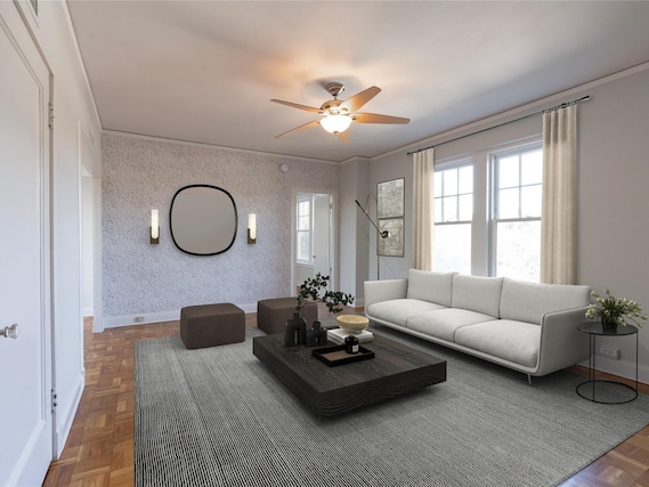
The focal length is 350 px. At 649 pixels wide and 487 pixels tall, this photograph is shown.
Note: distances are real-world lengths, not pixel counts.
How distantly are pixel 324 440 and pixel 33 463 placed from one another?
1461mm

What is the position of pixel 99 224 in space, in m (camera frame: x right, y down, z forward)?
(-3.02, -0.26, 4.62)

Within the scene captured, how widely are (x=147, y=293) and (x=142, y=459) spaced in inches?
136

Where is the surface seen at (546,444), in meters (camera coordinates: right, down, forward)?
(1.34, 1.21, 2.11)

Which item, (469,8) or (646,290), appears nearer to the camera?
(469,8)

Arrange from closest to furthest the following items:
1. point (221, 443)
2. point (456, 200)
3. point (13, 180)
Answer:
point (13, 180), point (221, 443), point (456, 200)

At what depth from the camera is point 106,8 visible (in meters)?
2.24

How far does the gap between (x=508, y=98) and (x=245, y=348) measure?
12.7ft

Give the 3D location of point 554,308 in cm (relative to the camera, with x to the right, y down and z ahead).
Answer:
(213, 60, 325)

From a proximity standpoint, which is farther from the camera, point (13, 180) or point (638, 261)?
point (638, 261)

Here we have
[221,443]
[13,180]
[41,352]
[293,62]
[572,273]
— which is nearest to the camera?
[13,180]

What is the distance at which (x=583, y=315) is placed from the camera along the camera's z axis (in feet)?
9.86

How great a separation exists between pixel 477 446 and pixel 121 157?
520 centimetres

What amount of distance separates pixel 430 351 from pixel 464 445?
170 centimetres

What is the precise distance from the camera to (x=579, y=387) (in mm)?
2902

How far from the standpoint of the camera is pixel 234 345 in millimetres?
3951

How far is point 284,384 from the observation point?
8.97 feet

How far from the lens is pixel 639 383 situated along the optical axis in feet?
9.88

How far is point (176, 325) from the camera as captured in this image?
16.0 ft

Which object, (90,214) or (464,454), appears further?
(90,214)

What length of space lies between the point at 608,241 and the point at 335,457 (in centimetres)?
308

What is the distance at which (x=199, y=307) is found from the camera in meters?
4.28

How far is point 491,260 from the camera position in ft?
14.1
